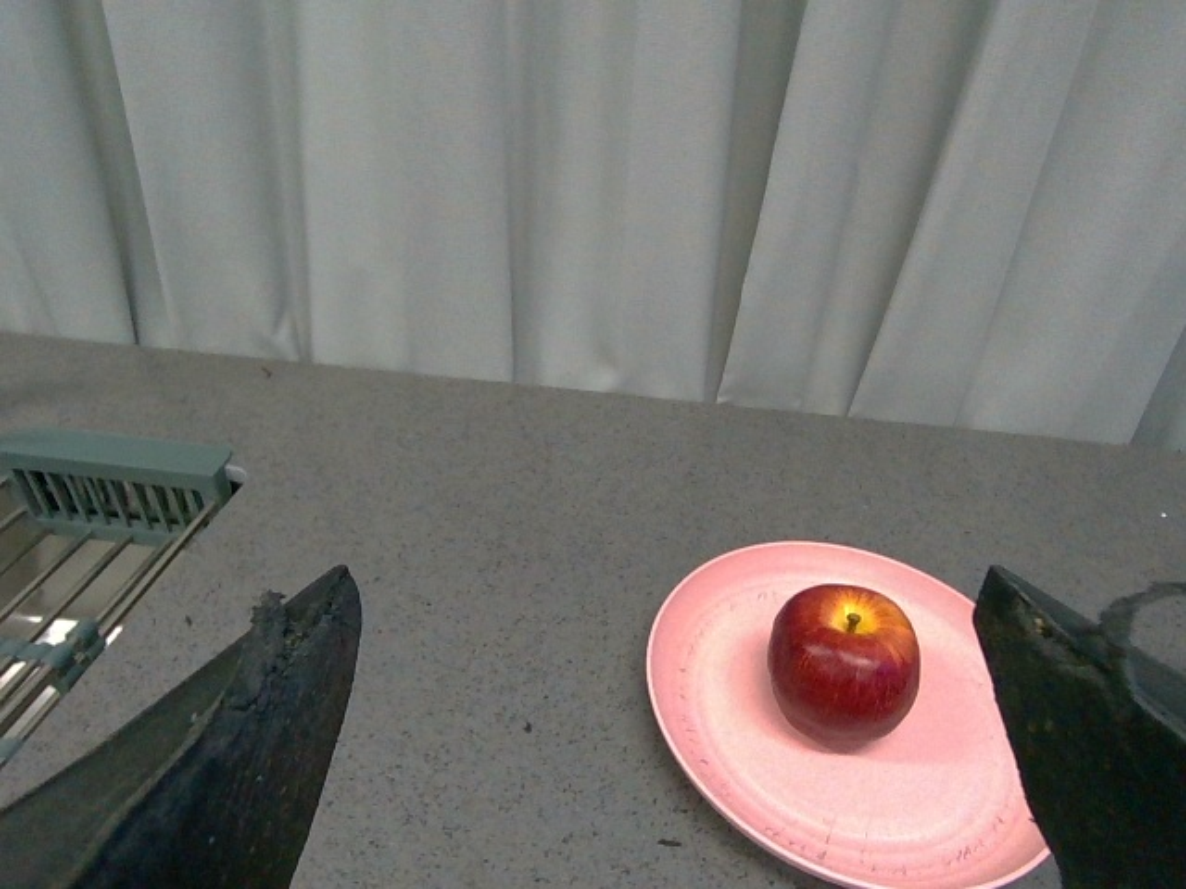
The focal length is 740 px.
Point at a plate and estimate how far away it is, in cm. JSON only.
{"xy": [923, 810], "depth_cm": 37.3}
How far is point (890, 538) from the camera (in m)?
0.566
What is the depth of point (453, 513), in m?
0.565
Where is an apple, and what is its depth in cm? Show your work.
Pixel: (842, 656)
Edges: (844, 584), (844, 747)
Span in pixels = 747 - 584 = 163 px
True span: about 8.4 cm
Distance from the camera = focal length * true span / span in pixels = 740 * 8.4 / 163 = 38.1 cm
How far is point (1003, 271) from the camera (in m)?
0.616
